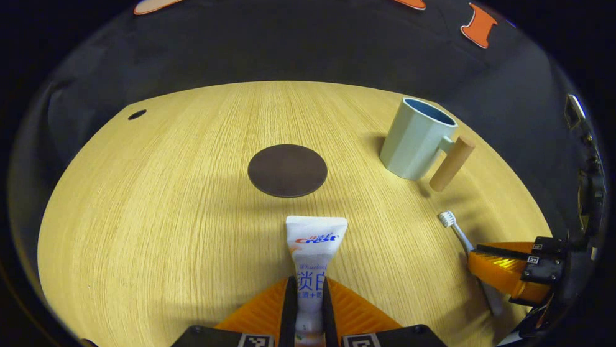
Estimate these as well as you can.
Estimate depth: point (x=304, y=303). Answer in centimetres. It's about 9.7 centimetres away.
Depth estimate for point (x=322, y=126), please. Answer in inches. It's roughly 12.4 inches from the lens.
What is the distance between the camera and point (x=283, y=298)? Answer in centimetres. 9.9 centimetres or so.
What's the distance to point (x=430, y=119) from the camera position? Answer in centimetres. Approximately 18.3 centimetres.
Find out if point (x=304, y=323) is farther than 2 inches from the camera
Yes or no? Yes
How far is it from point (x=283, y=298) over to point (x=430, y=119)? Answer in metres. Estimated: 0.233 metres.
